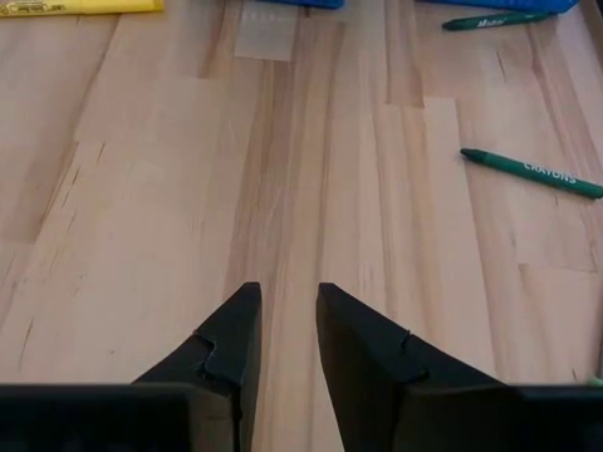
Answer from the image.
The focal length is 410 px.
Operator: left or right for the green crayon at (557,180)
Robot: right
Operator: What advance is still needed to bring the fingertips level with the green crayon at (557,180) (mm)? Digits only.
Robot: 154
